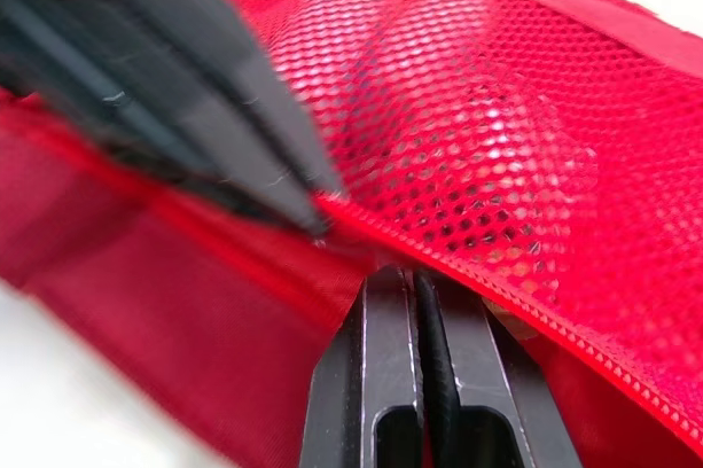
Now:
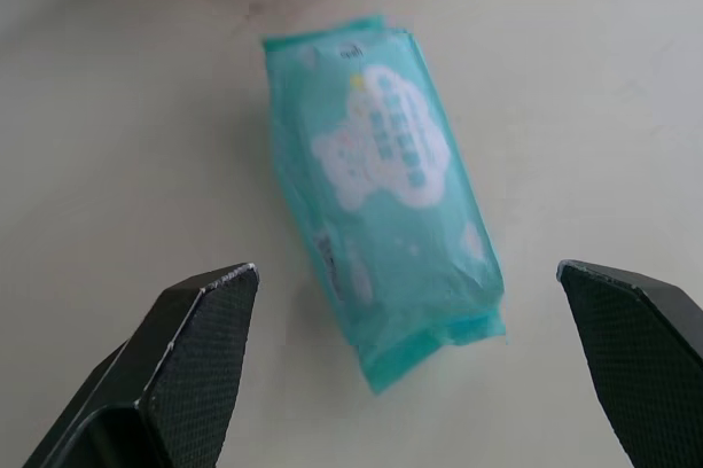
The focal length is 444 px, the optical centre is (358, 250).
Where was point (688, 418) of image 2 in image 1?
on the gripper
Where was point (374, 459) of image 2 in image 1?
out of view
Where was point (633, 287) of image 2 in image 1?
on the gripper
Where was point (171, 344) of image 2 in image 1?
on the gripper
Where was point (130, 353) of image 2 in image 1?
on the gripper
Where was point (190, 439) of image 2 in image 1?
on the gripper
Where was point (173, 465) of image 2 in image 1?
on the gripper
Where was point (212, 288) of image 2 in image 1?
on the gripper
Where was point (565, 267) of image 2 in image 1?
on the gripper
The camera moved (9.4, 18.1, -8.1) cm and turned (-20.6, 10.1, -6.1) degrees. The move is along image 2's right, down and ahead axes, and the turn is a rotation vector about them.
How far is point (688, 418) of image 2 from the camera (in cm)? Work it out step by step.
Same point in image 1: it moves with the camera, so can't triangulate
Depth ≈ 6.2 cm
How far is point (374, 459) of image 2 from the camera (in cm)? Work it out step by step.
Same point in image 1: out of view, so can't triangulate
Depth ≈ 11.5 cm
